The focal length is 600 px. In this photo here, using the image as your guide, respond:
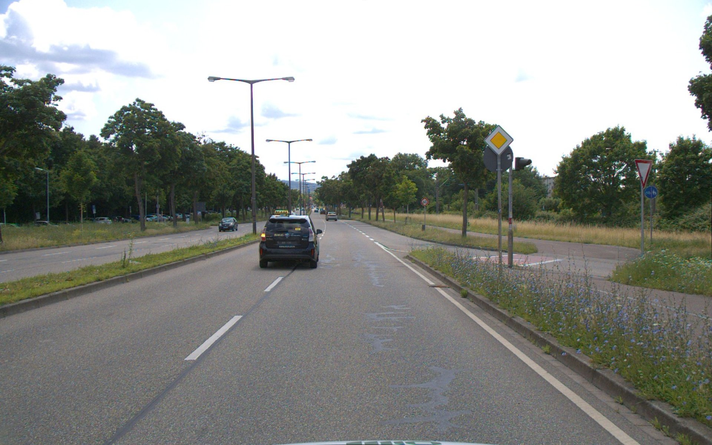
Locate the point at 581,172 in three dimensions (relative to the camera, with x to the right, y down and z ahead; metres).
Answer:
(24.62, -4.92, 67.09)

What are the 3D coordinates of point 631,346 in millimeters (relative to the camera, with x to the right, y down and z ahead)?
(2425, 1097, 5388)

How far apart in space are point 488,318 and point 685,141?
204 ft

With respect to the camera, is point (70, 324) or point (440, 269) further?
point (440, 269)

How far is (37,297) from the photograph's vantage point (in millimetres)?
10138

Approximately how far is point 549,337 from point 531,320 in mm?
1276

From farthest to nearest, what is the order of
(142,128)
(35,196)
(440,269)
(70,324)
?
(35,196) > (142,128) > (440,269) > (70,324)

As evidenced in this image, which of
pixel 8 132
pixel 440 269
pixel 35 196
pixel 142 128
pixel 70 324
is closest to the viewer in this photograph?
pixel 70 324

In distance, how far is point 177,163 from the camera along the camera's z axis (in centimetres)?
6939

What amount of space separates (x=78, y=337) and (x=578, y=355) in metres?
6.15

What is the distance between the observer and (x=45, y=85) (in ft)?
105

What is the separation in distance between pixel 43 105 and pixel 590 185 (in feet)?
178

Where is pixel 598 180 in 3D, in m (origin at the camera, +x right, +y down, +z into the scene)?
(26.15, -4.01, 66.08)

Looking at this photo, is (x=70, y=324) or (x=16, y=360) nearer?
(x=16, y=360)

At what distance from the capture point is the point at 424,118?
1556 inches

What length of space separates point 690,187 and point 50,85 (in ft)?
188

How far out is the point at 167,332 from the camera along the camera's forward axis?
8.05m

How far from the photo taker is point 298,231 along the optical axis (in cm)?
1701

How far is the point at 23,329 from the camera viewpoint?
822cm

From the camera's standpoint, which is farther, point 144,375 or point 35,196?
point 35,196

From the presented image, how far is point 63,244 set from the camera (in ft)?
123

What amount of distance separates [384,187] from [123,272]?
61.4m

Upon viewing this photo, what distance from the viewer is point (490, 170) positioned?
38.5 metres
